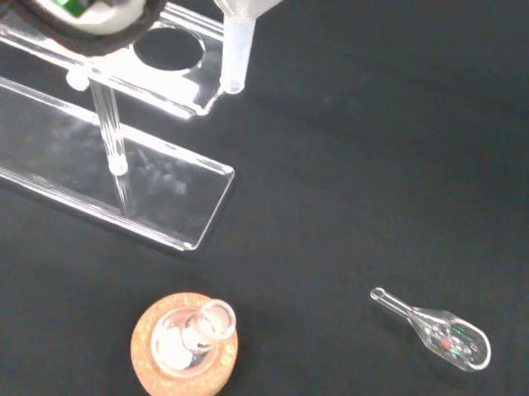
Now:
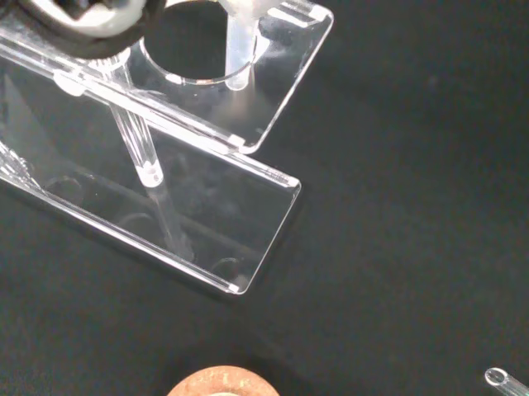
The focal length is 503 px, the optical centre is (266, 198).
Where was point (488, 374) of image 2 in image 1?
[372, 292]
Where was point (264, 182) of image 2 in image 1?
[205, 170]
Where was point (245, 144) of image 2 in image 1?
[200, 108]
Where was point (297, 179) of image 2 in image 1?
[232, 167]
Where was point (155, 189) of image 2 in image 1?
[121, 176]
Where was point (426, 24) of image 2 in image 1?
[322, 57]
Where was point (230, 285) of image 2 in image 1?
[184, 244]
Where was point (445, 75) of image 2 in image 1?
[338, 93]
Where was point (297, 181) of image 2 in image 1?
[231, 169]
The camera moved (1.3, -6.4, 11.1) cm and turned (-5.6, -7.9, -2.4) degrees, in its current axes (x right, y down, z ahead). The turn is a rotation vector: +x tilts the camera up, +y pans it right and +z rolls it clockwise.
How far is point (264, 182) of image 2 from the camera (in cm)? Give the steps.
In image 1: (205, 170)
Lens distortion: small
With the camera's turn undone = (205, 170) rotated by (5.6, 7.9, 2.4) degrees = (277, 119)
Shift in y = 119 - 182 = -63 px
Pixels from centre = 119 - 198 = -79 px
Depth = (focal length × move down - pixels from centre × move ahead) / shift = (503 × (-6.4) - (-79) × 11.1) / (-63) = (-3219.2 - (-876.9)) / (-63) = -2342.3 / (-63) = 37.2 cm
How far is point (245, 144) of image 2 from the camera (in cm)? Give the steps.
In image 1: (200, 108)
Lens distortion: small
With the camera's turn undone = (200, 108) rotated by (5.6, 7.9, 2.4) degrees = (274, 56)
Shift in y = 56 - 144 = -88 px
Pixels from centre = 56 - 198 = -142 px
Depth = (focal length × move down - pixels from centre × move ahead) / shift = (503 × (-6.4) - (-142) × 11.1) / (-88) = (-3219.2 - (-1576.2)) / (-88) = -1643 / (-88) = 18.7 cm
